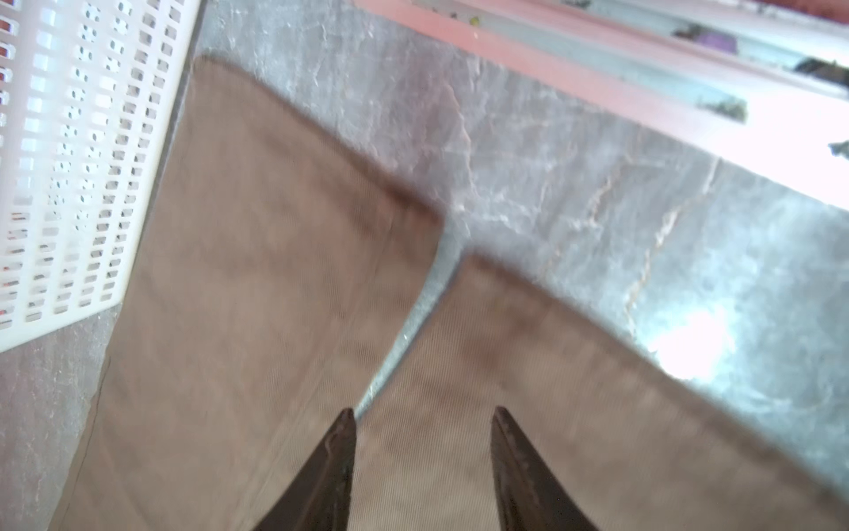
Turning the photo upside down by flipping it top to bottom, on which side would the white perforated basket at (69, 161) appear, left or right?
left

If the wrist turned the camera away from the white perforated basket at (69, 161), would it be turning left or right?
right

